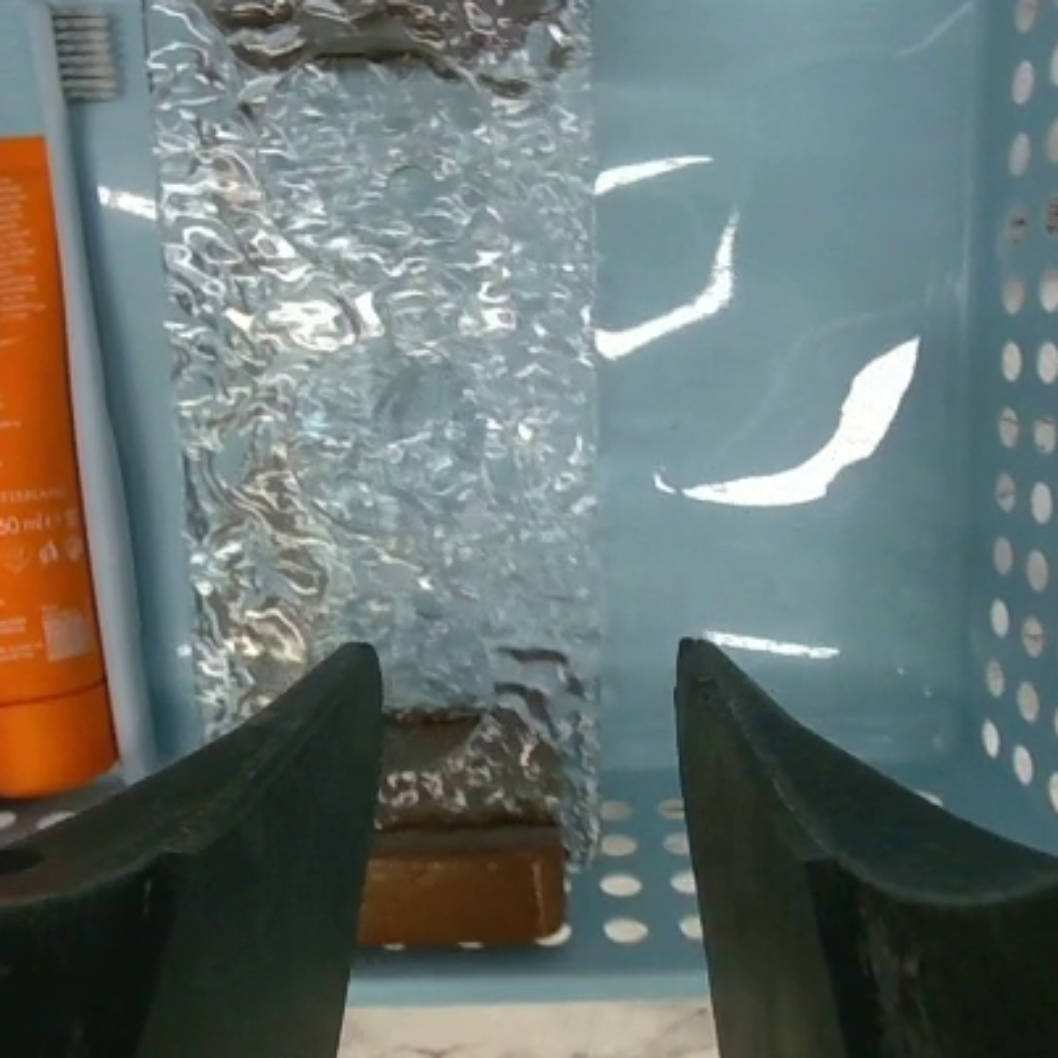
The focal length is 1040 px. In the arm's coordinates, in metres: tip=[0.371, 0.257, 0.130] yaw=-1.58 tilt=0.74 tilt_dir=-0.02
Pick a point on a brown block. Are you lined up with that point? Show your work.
Brown block: pixel (488, 885)
Spot straight below the gripper: (536, 610)
Error right in the image ≈ -0.010 m
Error up in the image ≈ -0.048 m
Image right, in the arm's axes = (cos(yaw), sin(yaw)) = (cos(-1.58), sin(-1.58)) = (-0.009, -1.000)
Image up, in the arm's axes = (-sin(yaw), cos(yaw)) = (1.000, -0.009)
Move = error right × image right + error up × image up = -0.010 × (-0.009, -1.000) + (-0.048) × (1.000, -0.009) = (-0.048, 0.010) m
Target = tip + move = (0.371, 0.257) + (-0.048, 0.010) = (0.323, 0.267) m
Distance to move = √((-0.048)² + 0.010²) = 0.049 m
Lined up (within 0.02 m)? 0.049 ≥ 0.02, so no
